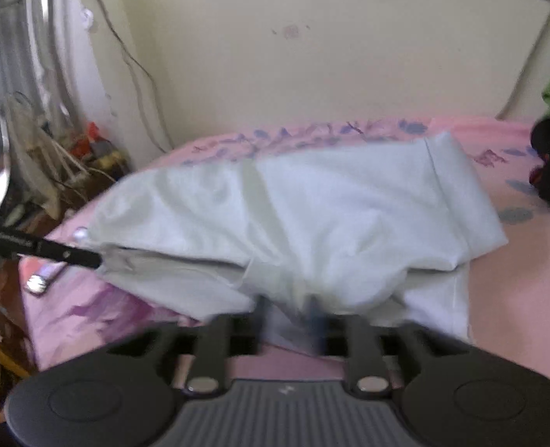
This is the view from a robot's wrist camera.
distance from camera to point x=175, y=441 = 1.5 in
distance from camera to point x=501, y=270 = 5.9 in
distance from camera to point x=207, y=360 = 2.5 in
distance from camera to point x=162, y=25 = 24.7 in
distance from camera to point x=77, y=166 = 29.9 in
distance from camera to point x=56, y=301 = 10.7 in
